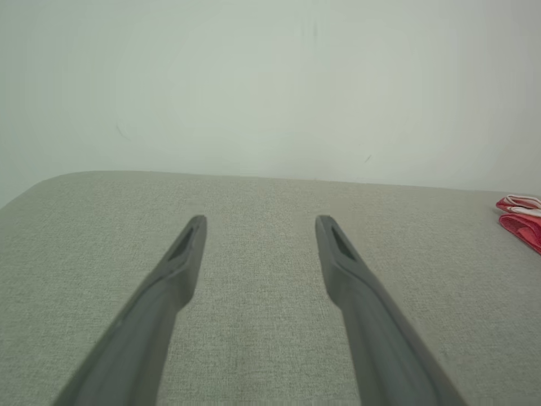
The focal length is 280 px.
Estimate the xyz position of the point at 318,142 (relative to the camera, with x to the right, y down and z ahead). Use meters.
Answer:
(0.108, -0.137, 0.630)

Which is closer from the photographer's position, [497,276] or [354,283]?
[354,283]

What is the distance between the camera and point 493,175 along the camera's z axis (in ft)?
2.42

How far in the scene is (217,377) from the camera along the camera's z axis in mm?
189

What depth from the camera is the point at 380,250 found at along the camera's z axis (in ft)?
1.04

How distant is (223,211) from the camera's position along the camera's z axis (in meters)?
0.35

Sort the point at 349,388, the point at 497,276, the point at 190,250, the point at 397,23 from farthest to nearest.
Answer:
the point at 397,23
the point at 497,276
the point at 349,388
the point at 190,250

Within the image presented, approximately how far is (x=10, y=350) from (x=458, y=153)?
2.821 ft

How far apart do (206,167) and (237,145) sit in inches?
3.49

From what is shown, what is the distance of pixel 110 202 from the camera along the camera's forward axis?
34.9cm

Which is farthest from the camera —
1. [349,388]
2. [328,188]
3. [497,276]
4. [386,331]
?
[328,188]

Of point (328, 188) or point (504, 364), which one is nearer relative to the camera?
point (504, 364)

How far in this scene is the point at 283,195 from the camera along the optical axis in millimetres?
410

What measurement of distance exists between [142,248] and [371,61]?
1.816 feet

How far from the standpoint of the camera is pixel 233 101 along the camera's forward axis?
22.15 inches

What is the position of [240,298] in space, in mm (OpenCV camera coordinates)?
(-27, 84, 241)

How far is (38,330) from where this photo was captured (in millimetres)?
198

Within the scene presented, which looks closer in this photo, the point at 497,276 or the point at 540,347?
the point at 540,347

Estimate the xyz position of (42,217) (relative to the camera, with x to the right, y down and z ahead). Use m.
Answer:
(-0.279, 0.019, 0.315)

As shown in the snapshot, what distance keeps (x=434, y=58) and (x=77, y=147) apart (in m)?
0.79

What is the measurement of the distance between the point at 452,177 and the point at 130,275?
30.63 inches

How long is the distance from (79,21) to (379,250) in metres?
0.63

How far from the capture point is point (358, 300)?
0.07m
